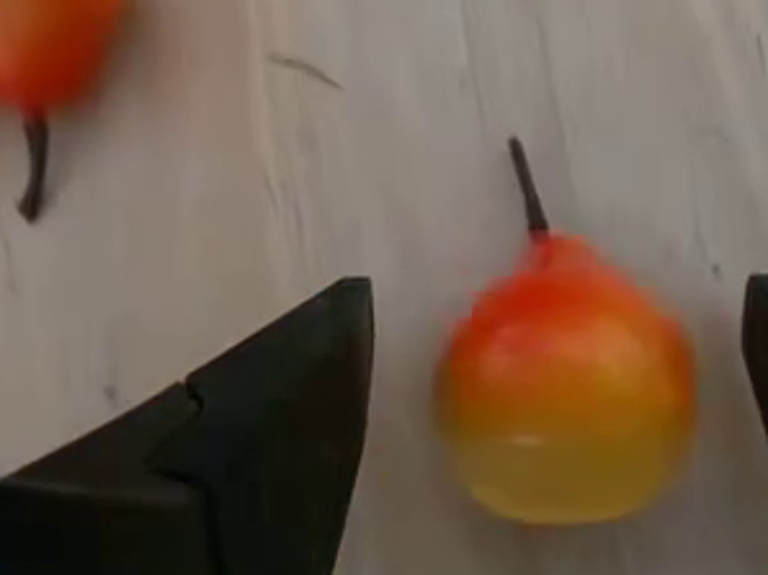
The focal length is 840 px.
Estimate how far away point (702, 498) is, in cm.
11.1
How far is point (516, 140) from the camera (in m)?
0.126
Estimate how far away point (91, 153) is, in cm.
12.7
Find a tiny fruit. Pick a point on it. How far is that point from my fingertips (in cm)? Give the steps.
Where the fingertips would meet: at (557, 310), depth ≈ 10.9 cm
Tiny fruit: at (565, 390), depth ≈ 9.2 cm
Forward = object depth - fingertip depth = 9.2 - 10.9 = -1.7 cm
Right of the fingertips ≈ -0.1 cm
Down from the fingertips ≈ 0.6 cm
Total distance = sqrt(forward^2 + right^2 + down^2) = sqrt((-1.7)^2 + (-0.1)^2 + 0.6^2) = 1.8 cm
